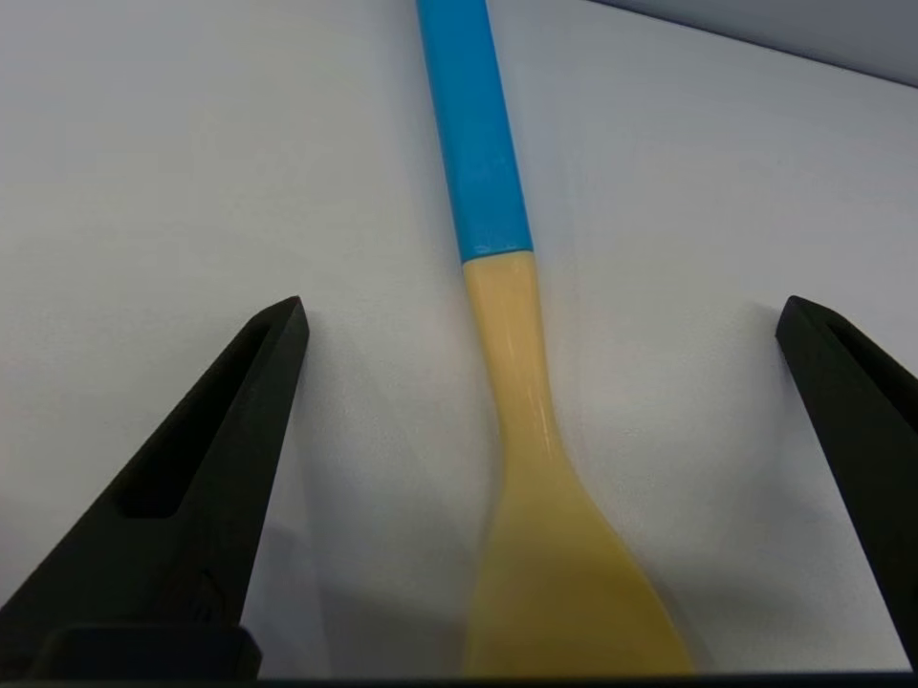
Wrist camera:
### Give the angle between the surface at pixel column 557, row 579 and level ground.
4°.

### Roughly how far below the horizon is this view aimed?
76°.

